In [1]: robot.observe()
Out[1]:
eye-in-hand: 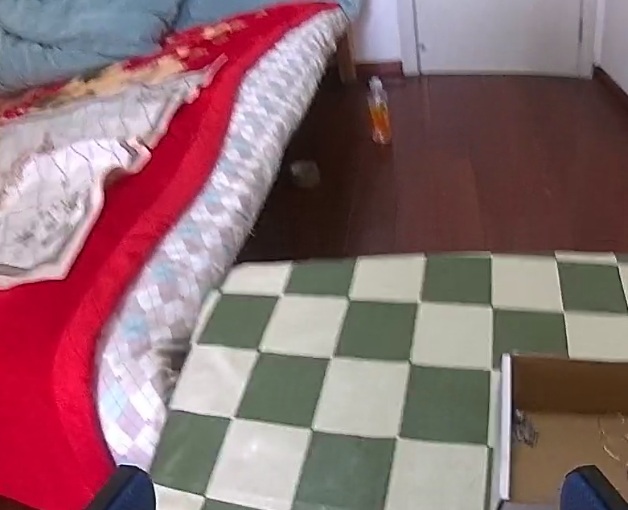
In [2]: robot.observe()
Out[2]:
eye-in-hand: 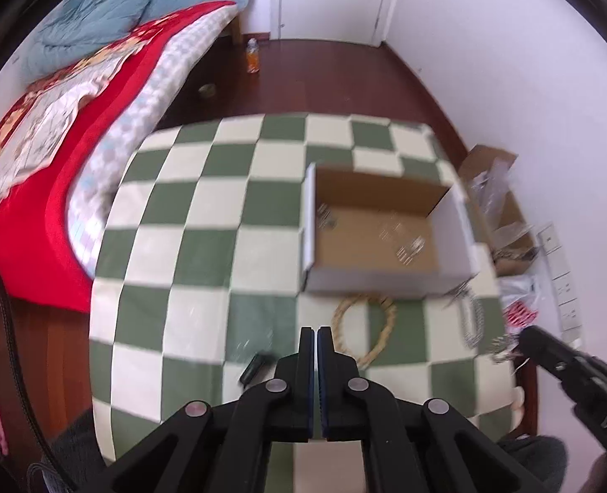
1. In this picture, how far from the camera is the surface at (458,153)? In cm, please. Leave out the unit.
102.5
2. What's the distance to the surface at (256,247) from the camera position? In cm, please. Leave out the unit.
28.9
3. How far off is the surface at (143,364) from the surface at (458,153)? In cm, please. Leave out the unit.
135.3
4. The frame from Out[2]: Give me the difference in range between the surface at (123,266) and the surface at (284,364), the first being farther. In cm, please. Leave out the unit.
18.0
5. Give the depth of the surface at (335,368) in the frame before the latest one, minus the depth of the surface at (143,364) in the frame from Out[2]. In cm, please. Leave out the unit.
21.7
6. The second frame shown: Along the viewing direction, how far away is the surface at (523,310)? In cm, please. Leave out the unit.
48.7
